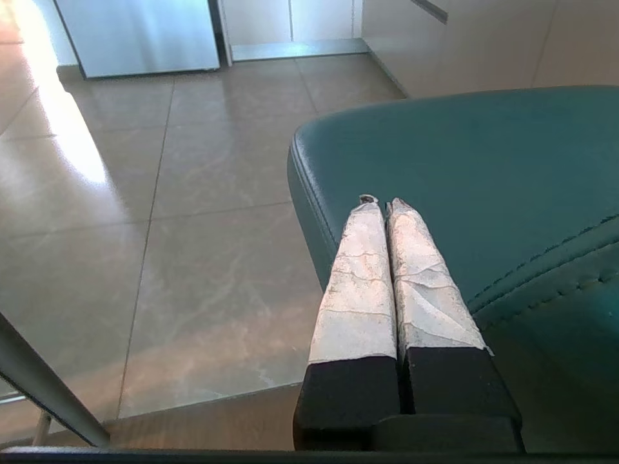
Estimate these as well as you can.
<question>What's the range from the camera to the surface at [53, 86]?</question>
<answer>6.6 ft.</answer>
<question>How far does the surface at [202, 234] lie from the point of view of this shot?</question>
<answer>4.0 ft.</answer>
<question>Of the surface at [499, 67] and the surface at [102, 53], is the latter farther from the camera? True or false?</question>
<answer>True.</answer>
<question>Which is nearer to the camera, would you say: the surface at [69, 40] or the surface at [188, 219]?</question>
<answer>The surface at [188, 219].</answer>
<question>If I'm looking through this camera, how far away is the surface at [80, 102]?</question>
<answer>6.2 ft.</answer>
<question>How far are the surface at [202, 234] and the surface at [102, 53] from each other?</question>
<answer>4.2 ft.</answer>
